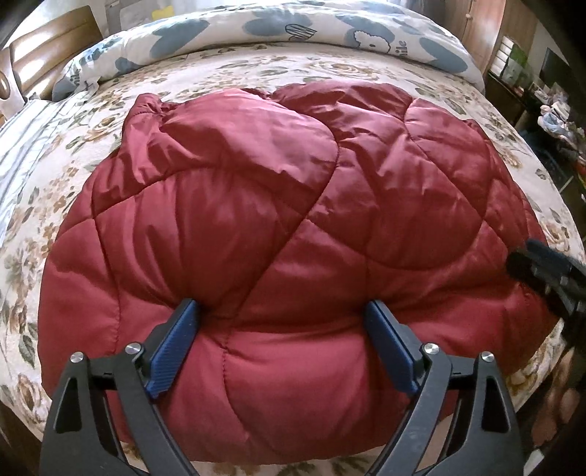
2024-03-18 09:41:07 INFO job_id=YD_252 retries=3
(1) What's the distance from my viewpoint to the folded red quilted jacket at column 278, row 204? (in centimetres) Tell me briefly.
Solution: Depth: 11.0 centimeters.
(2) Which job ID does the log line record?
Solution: The log line records the job ID YD_252.
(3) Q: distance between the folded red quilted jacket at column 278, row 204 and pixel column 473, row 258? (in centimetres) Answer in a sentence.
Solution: It's about 11.6 centimeters.
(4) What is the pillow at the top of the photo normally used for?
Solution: It is normally used to support the head while sleeping or resting.
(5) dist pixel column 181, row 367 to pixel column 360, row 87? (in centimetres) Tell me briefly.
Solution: About 24.5 centimeters, straight-line.
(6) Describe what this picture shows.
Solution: A puffy red quilted item, which looks like a folded jacket, lies on a floral-patterned bed sheet in front of a pillow, with black gripper fingers reaching in from the bottom.
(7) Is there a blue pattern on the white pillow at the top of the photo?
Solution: Yes, the white pillow has a blue pattern on it.
